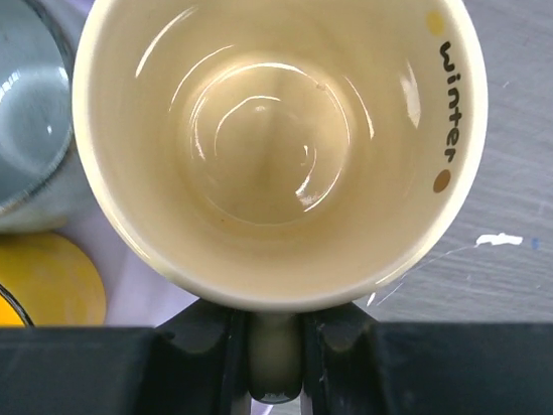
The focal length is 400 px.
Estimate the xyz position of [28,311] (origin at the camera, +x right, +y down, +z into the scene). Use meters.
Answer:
(-0.083, 0.035, 0.132)

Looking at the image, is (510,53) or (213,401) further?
(510,53)

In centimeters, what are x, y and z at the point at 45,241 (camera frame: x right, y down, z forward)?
(-10.5, 1.5, 17.9)

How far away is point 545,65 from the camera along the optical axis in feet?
0.798

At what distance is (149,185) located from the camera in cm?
9.7

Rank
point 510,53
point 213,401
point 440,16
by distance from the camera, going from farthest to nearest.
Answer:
point 510,53 → point 440,16 → point 213,401

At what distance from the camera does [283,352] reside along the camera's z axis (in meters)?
0.090

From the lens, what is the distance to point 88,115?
7.5 centimetres

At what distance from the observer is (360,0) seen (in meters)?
0.092

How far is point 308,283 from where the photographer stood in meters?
0.088

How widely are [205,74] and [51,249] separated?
0.370ft

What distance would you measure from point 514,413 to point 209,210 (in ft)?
0.349

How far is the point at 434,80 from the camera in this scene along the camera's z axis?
0.290ft

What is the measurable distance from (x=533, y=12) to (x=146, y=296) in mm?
285

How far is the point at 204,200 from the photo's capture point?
12.9cm

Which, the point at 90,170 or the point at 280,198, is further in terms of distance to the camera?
the point at 280,198

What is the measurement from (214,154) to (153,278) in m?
0.113

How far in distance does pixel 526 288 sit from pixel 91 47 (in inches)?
10.96

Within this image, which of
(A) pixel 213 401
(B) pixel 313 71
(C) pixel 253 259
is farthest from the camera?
(B) pixel 313 71

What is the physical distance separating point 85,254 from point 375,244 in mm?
172

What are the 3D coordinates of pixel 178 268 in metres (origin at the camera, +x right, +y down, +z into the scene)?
(-0.019, 0.012, 0.079)

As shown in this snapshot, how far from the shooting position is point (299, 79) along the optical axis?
13.1cm

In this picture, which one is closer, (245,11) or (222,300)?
(222,300)
